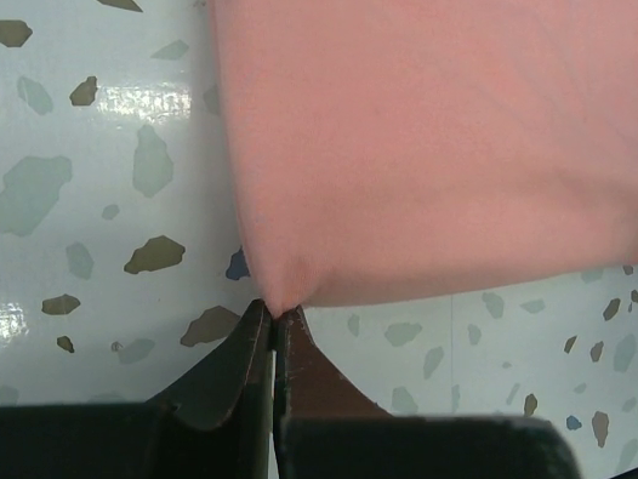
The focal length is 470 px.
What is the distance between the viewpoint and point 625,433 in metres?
0.26

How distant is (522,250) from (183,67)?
0.466 ft

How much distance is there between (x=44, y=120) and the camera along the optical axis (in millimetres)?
134

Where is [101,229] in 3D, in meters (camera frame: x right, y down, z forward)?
(-0.067, -0.003, 0.143)

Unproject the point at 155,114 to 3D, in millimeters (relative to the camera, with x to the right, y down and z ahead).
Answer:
(-52, -39, 147)

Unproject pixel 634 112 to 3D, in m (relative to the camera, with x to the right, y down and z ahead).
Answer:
(0.144, -0.058, 0.219)

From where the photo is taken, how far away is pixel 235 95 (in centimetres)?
14.1

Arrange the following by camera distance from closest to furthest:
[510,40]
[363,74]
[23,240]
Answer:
[23,240] → [363,74] → [510,40]

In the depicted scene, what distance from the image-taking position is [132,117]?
14.4 cm

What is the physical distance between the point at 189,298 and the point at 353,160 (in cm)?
7.1

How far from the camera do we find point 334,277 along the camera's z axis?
0.15 metres

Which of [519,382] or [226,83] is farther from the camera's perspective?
[519,382]

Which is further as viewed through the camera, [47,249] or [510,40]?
[510,40]

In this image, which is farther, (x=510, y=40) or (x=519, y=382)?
(x=519, y=382)

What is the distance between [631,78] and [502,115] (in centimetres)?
8.5

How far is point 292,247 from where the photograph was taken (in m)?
0.15

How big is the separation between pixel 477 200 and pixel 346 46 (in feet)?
0.24

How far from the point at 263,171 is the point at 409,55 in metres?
0.07

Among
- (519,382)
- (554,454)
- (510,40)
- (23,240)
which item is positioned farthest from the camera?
(519,382)

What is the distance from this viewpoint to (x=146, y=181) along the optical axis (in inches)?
5.81

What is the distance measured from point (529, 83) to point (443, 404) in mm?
137

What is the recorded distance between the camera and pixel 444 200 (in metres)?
0.17

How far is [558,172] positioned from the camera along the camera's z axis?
0.636 feet
